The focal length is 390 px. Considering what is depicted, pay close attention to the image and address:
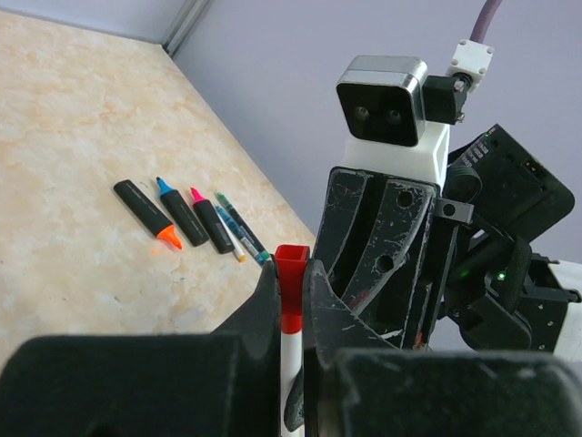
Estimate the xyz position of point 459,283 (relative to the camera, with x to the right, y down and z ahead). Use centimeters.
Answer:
(11.7, 4.5, 27.0)

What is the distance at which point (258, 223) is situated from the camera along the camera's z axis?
591mm

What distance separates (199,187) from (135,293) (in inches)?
8.15

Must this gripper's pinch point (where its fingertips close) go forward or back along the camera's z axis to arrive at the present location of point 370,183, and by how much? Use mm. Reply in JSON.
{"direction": "forward", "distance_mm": 58}

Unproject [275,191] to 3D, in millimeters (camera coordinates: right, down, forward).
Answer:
(-27, -46, 684)

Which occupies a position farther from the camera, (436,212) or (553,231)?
(553,231)

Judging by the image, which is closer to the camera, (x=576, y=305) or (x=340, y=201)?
(x=340, y=201)

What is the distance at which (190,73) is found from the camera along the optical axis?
789mm

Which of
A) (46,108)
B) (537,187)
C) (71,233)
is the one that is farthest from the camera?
(46,108)

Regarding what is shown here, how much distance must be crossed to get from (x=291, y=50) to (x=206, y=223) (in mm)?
371

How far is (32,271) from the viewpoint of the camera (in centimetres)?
32.5

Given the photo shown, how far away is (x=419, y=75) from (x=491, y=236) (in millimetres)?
126

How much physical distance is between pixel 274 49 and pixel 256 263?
0.400m

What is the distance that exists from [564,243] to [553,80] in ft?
0.768

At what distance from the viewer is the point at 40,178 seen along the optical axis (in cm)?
38.4

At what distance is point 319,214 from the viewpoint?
2.374 feet

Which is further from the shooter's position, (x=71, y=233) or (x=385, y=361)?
(x=71, y=233)

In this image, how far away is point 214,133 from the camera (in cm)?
66.6

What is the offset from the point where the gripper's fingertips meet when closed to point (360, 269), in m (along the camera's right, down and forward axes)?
(0.031, 0.005, 0.037)

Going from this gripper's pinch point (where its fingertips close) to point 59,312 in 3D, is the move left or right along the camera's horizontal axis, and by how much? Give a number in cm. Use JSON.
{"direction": "left", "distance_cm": 19.0}

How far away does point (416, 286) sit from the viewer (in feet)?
0.663

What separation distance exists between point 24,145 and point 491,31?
1.988ft

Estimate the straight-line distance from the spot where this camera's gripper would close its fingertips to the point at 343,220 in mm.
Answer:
62

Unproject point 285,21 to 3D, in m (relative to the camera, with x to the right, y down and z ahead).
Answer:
(-0.010, -0.342, 0.681)

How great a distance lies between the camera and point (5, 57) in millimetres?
449

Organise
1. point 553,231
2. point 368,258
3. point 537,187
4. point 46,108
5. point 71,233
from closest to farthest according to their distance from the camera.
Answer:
point 368,258
point 537,187
point 71,233
point 46,108
point 553,231

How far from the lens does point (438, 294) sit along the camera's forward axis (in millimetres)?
208
